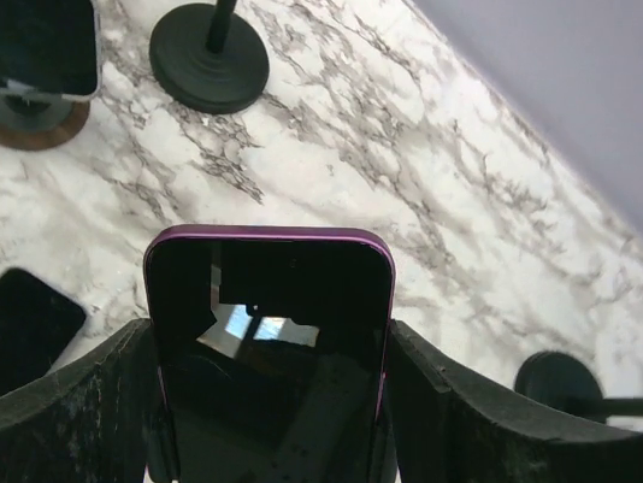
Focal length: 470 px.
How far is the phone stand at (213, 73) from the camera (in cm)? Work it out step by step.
Real span ≈ 11.0 cm
Edges: (191, 4), (226, 113)
Apparent span = √((226 - 191)² + (113 - 4)²) = 114 px
Distance from the camera = focal length × real span / apparent span = 470 × 11.0 / 114 = 45.4 cm
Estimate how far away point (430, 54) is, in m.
0.55
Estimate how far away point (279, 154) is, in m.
0.45
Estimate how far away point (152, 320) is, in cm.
13.8
